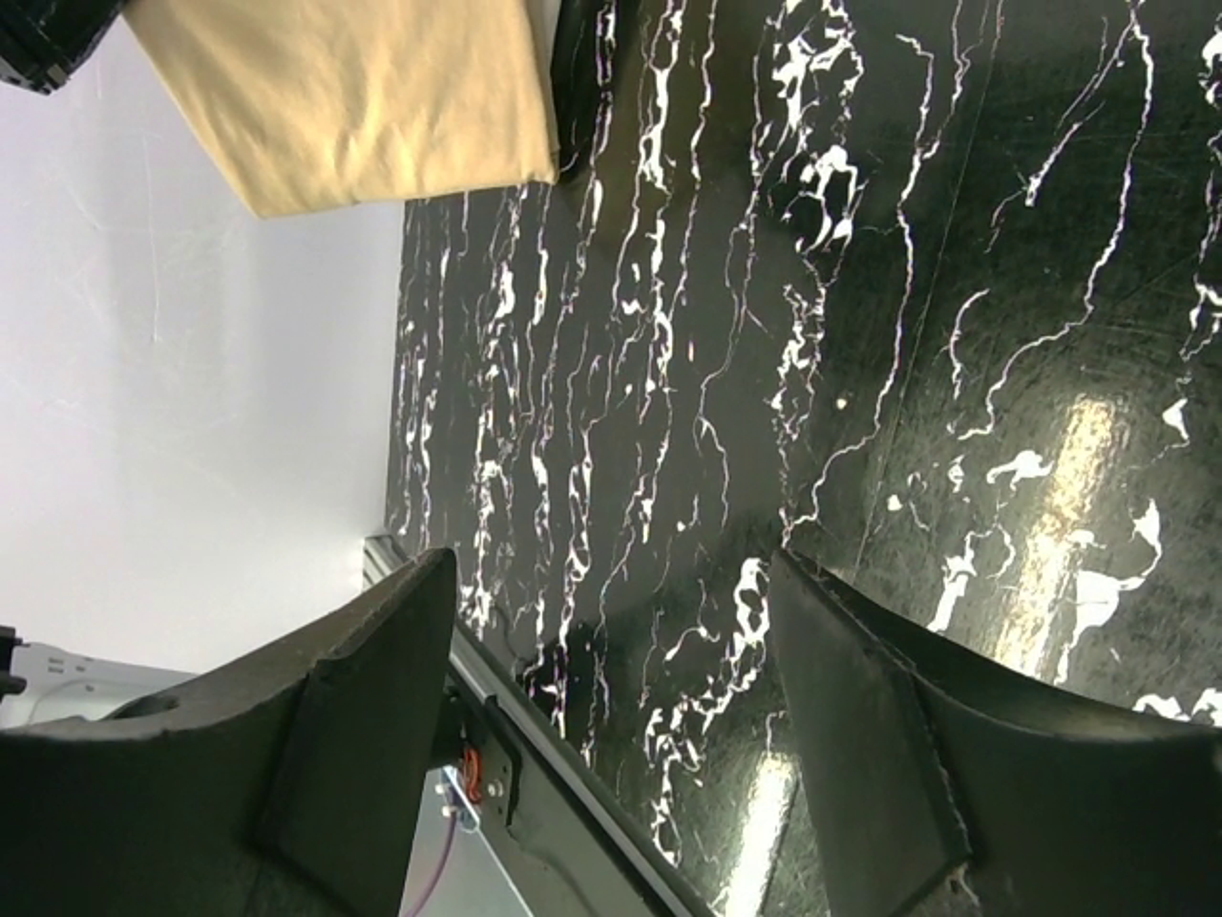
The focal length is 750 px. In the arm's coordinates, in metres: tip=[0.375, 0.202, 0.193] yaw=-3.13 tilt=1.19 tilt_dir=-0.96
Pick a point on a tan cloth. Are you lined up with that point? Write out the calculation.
Tan cloth: at (325, 104)
Going straight down, the gripper lands at: (1046, 520)
Error right in the picture ≈ -0.353 m
Error up in the picture ≈ 0.247 m
Picture right, in the arm's axes = (cos(yaw), sin(yaw)) = (cos(-3.13), sin(-3.13)) = (-1.000, -0.012)
Picture up, in the arm's axes = (-sin(yaw), cos(yaw)) = (0.012, -1.000)
Move = error right × picture right + error up × picture up = -0.353 × (-1.000, -0.012) + 0.247 × (0.012, -1.000) = (0.356, -0.243) m
Goal = tip + move = (0.375, 0.202) + (0.356, -0.243) = (0.731, -0.041) m
Length of the move = √(0.356² + (-0.243)²) = 0.431 m
Lined up (within 0.02 m)? 0.431 ≥ 0.02, so no
